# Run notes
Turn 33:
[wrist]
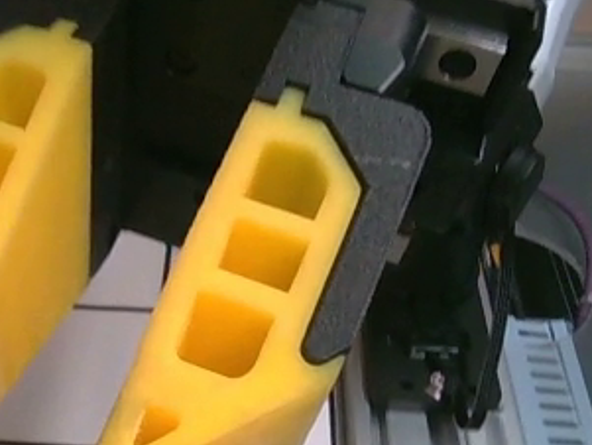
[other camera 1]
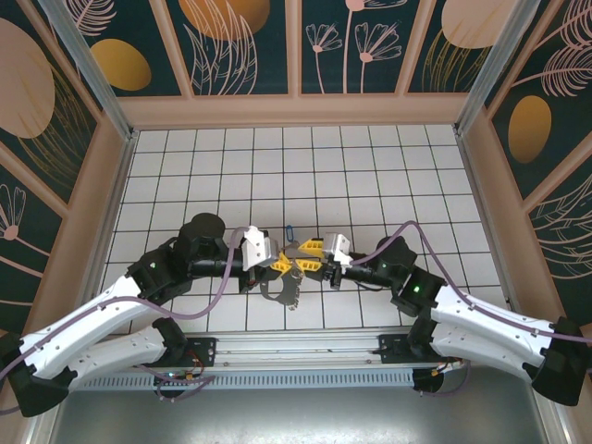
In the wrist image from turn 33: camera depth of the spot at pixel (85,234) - 14.2 centimeters.
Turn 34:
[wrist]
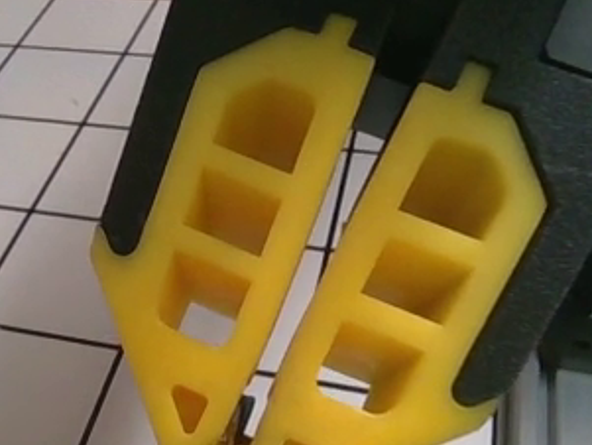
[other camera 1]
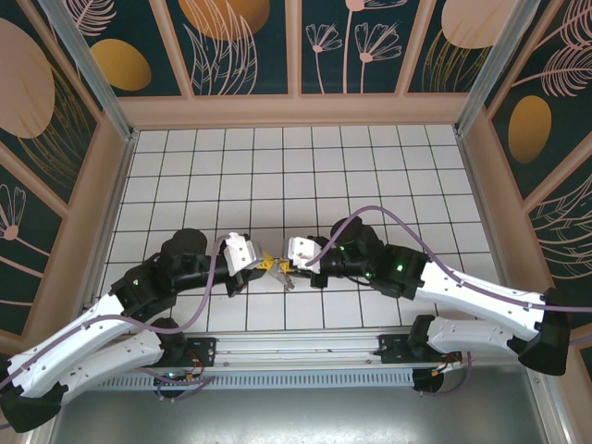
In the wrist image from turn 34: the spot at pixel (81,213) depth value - 50.9 centimeters.
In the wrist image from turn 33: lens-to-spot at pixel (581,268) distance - 52.5 centimeters.
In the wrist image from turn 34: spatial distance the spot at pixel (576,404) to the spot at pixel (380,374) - 33.3 centimeters.
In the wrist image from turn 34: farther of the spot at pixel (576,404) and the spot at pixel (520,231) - The spot at pixel (576,404).
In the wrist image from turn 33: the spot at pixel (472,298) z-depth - 46.8 centimeters.
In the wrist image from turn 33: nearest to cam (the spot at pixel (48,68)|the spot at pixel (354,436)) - The spot at pixel (48,68).
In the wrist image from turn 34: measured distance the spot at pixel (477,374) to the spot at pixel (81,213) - 44.3 centimeters.
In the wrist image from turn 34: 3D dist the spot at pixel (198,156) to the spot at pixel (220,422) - 3.4 centimeters.
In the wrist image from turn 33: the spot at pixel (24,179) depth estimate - 10.6 centimeters.
